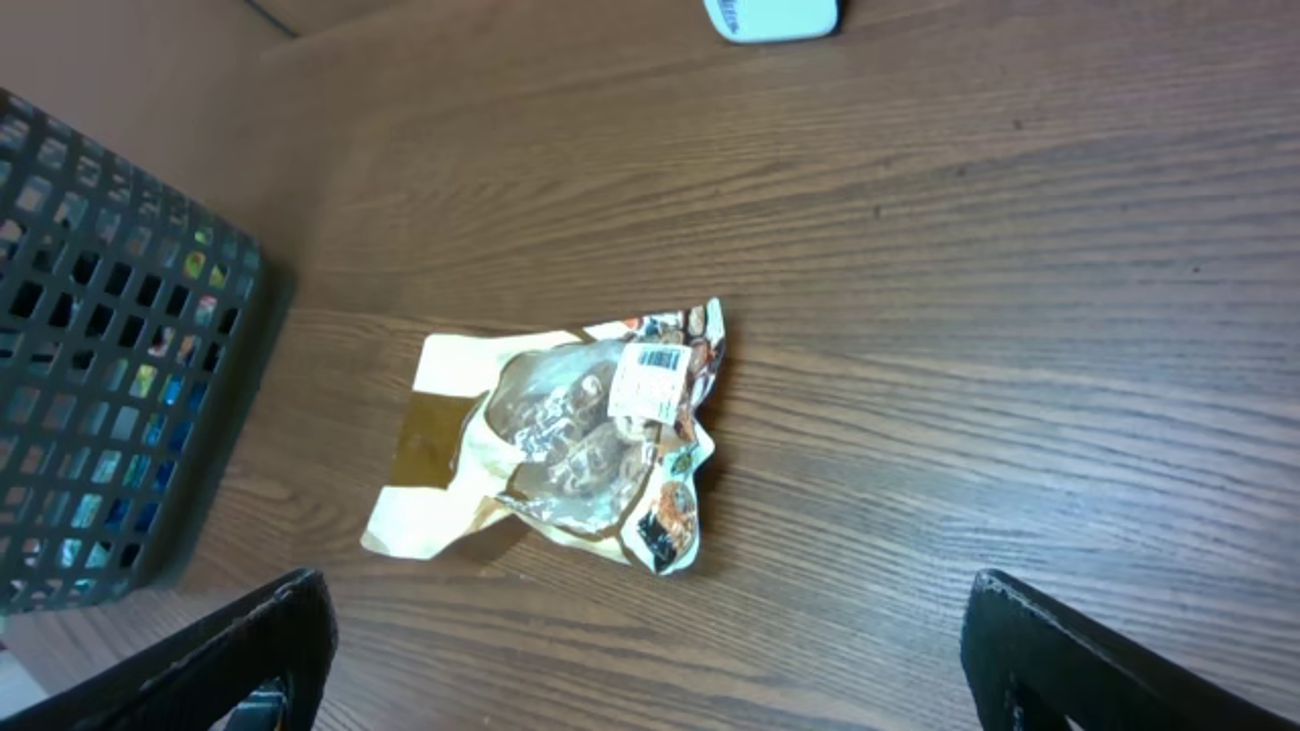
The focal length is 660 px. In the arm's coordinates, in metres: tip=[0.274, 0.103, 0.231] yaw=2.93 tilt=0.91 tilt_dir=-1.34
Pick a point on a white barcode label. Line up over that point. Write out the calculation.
White barcode label: pixel (646, 386)
Where the gripper would land: (906, 614)
Error right in the image ≈ -0.116 m
Error up in the image ≈ 0.116 m
Image right, in the arm's axes = (cos(yaw), sin(yaw)) = (cos(2.93), sin(2.93)) = (-0.978, 0.210)
Image up, in the arm's axes = (-sin(yaw), cos(yaw)) = (-0.210, -0.978)
Move = error right × image right + error up × image up = -0.116 × (-0.978, 0.210) + 0.116 × (-0.210, -0.978) = (0.089, -0.138) m
Goal = tip + move = (0.274, 0.103) + (0.089, -0.138) = (0.363, -0.035) m
Length of the move = √(0.089² + (-0.138)²) = 0.164 m
Lined up before moving (within 0.02 m)? 0.164 ≥ 0.02, so no
